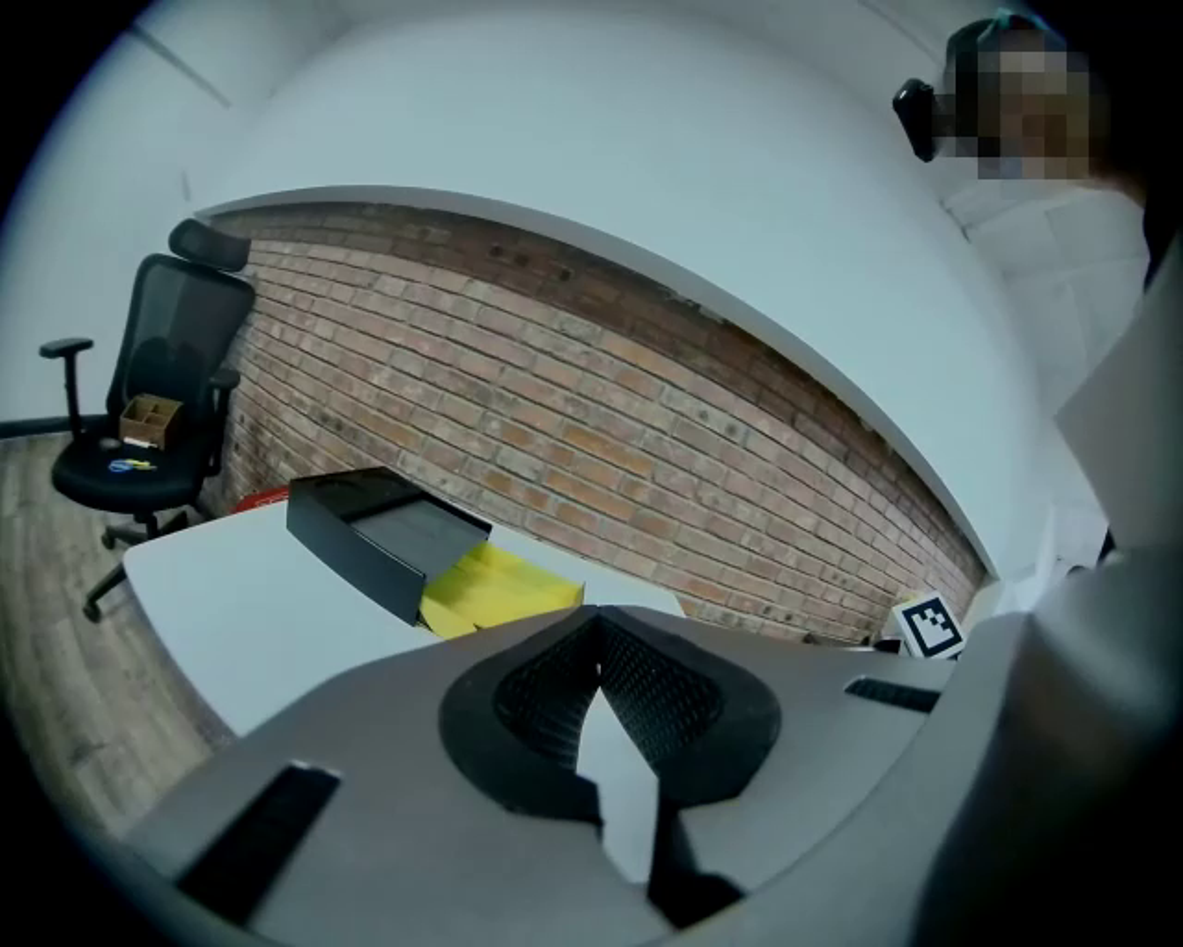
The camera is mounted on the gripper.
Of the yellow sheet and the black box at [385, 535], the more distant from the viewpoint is the yellow sheet.
